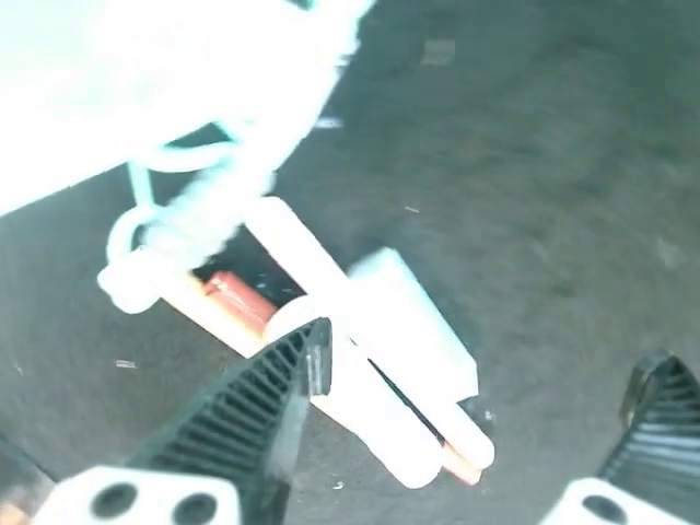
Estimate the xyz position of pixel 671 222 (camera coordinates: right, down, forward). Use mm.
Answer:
(96, -13, 154)

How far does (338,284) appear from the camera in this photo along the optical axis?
161mm

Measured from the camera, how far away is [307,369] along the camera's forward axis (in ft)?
0.387

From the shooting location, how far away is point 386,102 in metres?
0.142

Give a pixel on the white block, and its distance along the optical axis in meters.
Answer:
(410, 317), 0.165 meters

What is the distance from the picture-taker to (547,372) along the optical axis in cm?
18.7

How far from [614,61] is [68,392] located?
0.233m

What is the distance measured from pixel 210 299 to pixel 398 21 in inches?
4.12

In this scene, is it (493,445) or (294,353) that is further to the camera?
(493,445)

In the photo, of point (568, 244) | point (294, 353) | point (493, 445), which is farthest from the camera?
point (493, 445)

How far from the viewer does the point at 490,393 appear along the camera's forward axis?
7.63 inches

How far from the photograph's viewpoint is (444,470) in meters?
0.218

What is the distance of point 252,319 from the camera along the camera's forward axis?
0.172 metres

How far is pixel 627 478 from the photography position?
0.261ft

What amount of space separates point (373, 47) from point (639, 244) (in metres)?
0.103

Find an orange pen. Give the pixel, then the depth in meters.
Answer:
[235, 301], 0.168 meters

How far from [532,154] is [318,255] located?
72 mm

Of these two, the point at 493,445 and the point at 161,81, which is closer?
the point at 161,81

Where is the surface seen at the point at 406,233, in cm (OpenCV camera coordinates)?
(1.4, -1.0, 16.1)
